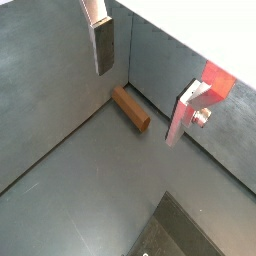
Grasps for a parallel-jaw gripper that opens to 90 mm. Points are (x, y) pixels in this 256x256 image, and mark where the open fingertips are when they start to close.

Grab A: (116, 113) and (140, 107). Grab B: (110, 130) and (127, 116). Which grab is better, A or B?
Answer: A

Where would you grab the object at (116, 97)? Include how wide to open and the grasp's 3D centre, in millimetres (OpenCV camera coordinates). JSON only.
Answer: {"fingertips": [[121, 124], [141, 105]], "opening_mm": 64, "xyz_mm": [16, -25, 360]}

